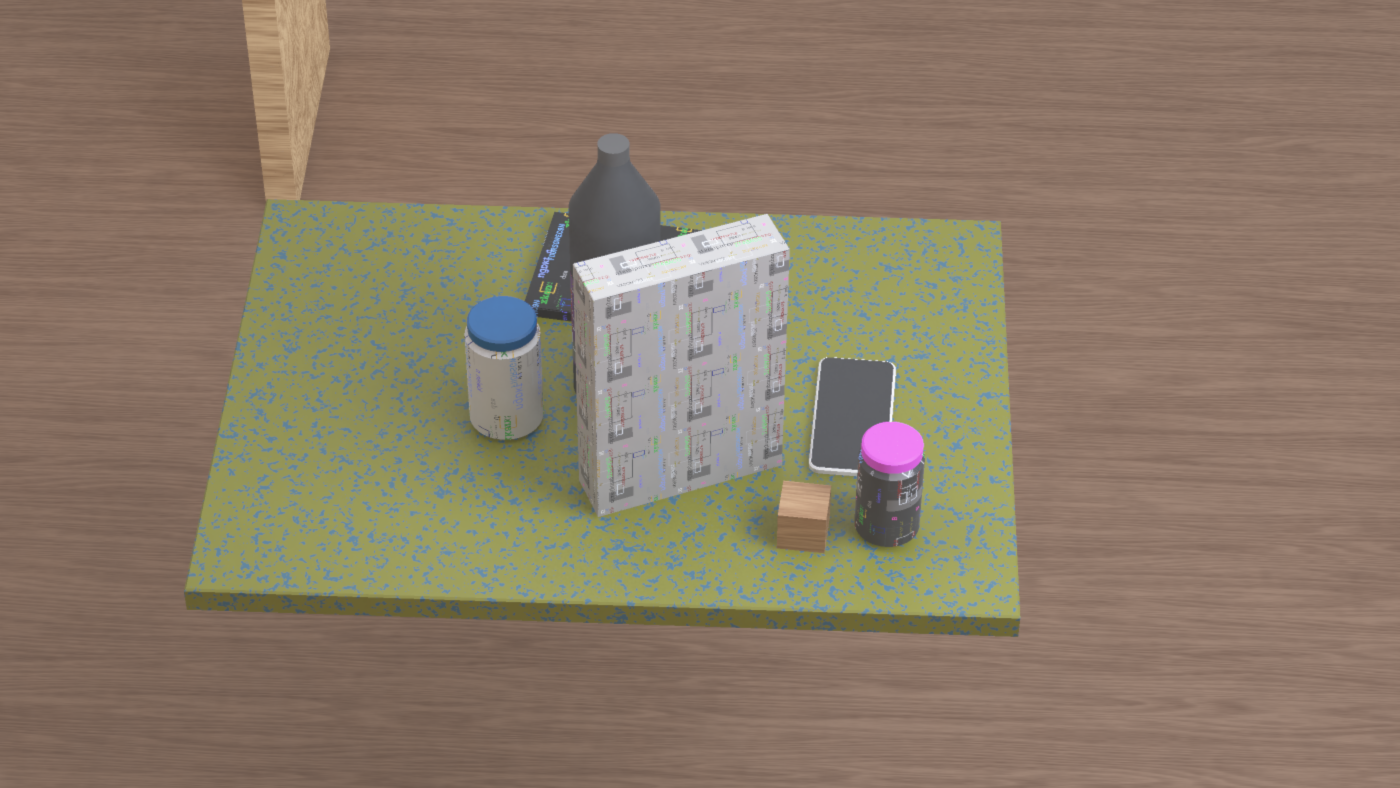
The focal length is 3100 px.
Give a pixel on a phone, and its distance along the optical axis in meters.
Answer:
(848,411), 3.074 meters

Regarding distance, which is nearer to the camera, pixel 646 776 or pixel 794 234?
pixel 794 234

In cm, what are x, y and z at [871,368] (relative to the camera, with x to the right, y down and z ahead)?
(17.3, -2.6, 311.8)

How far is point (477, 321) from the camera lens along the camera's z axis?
2978mm

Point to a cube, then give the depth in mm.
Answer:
(803,516), 2918 mm

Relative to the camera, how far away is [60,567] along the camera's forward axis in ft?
12.84

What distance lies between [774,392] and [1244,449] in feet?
4.26

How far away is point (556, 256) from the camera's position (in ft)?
10.60

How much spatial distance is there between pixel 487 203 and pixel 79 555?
2.760 ft

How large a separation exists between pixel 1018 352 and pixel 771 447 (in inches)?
49.70

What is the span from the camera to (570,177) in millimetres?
4468

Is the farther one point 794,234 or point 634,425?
point 794,234

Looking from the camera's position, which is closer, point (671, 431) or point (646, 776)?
point (671, 431)

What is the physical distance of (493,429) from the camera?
3.04 meters

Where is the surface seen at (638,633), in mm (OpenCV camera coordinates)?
(-76, 297, 3841)

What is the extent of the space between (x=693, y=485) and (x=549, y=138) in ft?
5.29

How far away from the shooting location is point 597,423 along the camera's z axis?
2891 mm

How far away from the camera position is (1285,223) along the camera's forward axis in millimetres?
4407

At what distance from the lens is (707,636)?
3.84 meters
